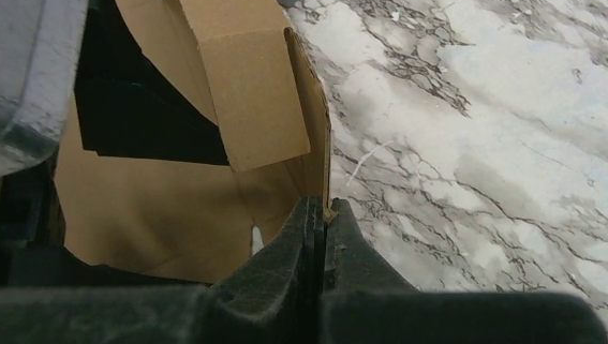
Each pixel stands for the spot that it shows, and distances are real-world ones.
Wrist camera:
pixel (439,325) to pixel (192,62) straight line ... 29cm
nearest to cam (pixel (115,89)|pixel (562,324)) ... Pixel (562,324)
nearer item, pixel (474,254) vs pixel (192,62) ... Pixel (474,254)
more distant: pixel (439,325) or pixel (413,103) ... Pixel (413,103)
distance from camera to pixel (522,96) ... 28cm
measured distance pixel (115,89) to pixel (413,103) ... 18cm
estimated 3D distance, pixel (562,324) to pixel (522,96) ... 28cm
